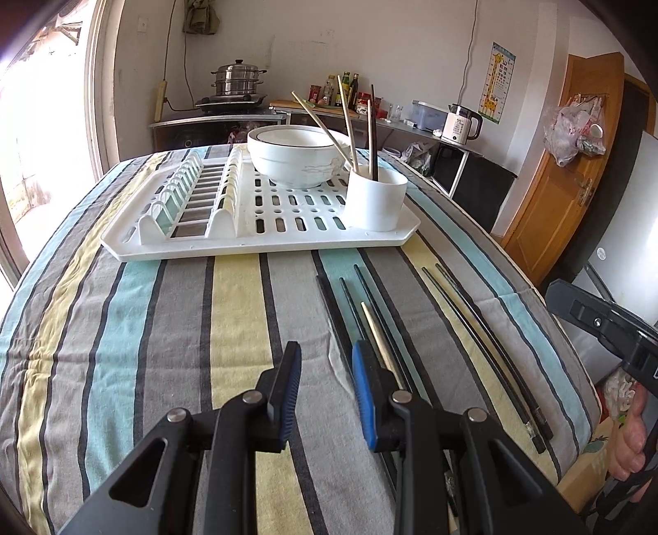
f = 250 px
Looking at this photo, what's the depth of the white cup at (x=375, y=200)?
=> Approx. 9.9 in.
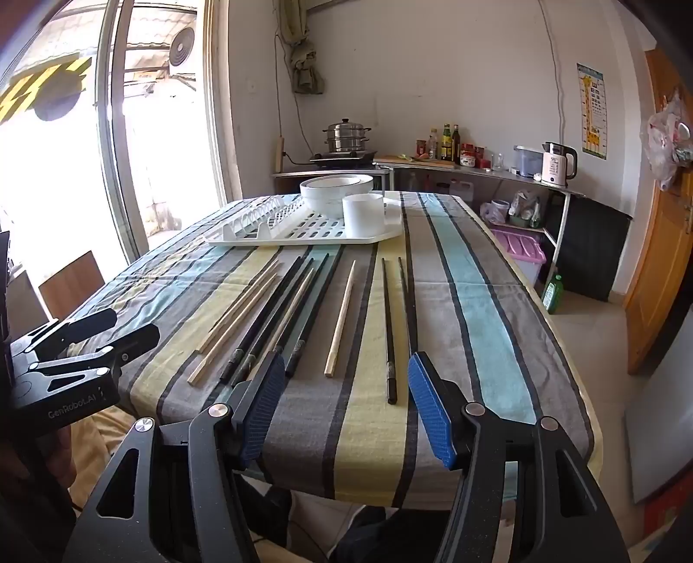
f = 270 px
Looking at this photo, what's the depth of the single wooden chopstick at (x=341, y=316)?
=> Approx. 10.4 in.
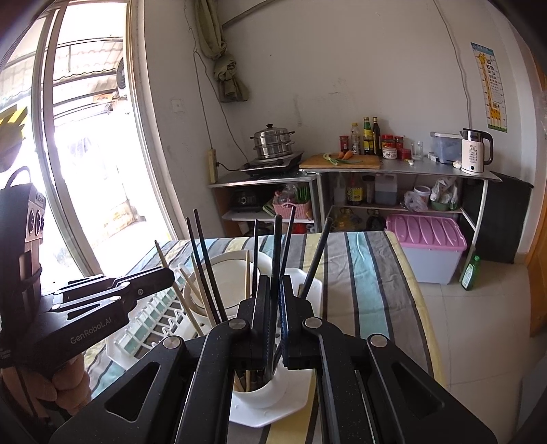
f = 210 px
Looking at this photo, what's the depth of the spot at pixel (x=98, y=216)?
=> Approx. 90.3 in.
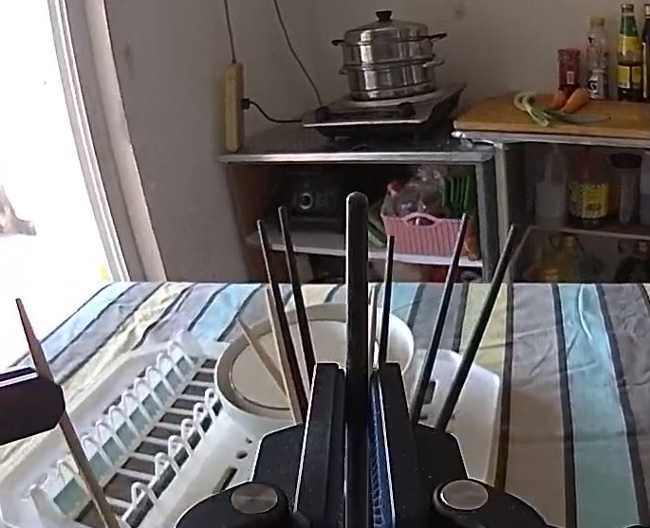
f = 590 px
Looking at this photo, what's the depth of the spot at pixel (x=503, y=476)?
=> Approx. 15.2 in.
